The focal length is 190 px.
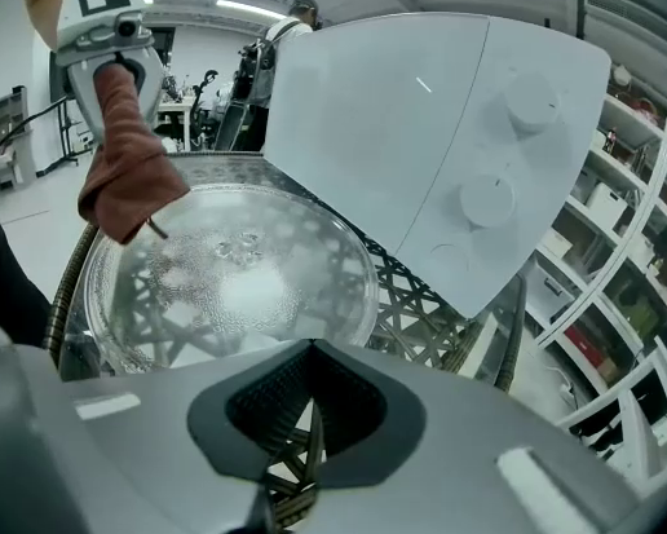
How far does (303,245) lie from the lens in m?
0.21

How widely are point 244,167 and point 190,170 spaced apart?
0.365ft

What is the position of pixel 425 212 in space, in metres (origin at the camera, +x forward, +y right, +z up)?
(0.163, 0.084, 0.047)

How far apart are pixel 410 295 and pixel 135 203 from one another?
264 millimetres

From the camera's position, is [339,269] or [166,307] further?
[339,269]

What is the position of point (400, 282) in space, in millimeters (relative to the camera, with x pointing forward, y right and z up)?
(220, 76, -18)

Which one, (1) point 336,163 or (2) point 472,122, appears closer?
(2) point 472,122

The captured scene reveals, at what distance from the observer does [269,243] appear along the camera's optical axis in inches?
7.66

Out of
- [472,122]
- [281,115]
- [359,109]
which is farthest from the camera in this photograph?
[281,115]

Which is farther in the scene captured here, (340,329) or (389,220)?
(389,220)

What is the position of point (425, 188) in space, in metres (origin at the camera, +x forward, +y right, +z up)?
(0.157, 0.083, 0.068)

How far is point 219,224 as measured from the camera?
18.6 centimetres

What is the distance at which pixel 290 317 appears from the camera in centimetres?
15.2

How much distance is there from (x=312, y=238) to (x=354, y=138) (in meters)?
0.13

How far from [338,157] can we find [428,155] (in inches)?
4.52

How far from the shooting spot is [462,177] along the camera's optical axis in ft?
0.43

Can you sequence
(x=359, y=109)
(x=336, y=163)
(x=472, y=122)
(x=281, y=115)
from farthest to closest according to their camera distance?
(x=281, y=115)
(x=336, y=163)
(x=359, y=109)
(x=472, y=122)

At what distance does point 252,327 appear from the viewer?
0.13 m

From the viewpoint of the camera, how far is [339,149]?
21.4 centimetres

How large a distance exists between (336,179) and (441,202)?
0.436 ft

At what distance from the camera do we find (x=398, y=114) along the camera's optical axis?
148 mm

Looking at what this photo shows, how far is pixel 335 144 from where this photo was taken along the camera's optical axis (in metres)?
0.22

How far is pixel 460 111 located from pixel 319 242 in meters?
0.18
